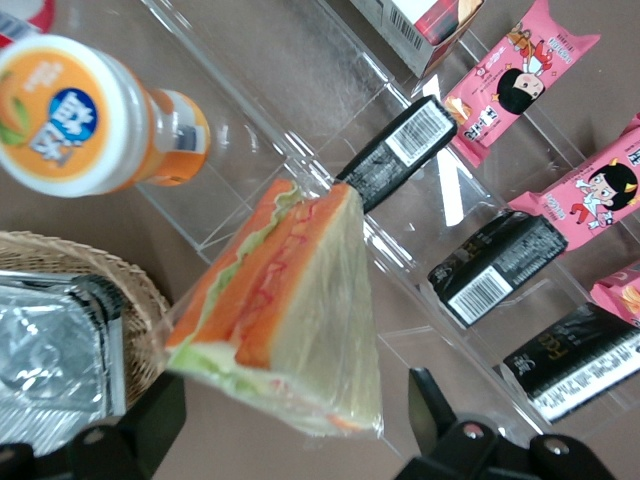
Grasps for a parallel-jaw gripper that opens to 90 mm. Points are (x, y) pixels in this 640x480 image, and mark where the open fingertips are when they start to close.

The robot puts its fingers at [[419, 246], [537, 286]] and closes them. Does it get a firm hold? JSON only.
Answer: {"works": true}

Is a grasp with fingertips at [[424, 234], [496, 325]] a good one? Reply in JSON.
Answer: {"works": true}

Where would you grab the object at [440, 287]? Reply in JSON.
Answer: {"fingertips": [[452, 226], [513, 297]]}

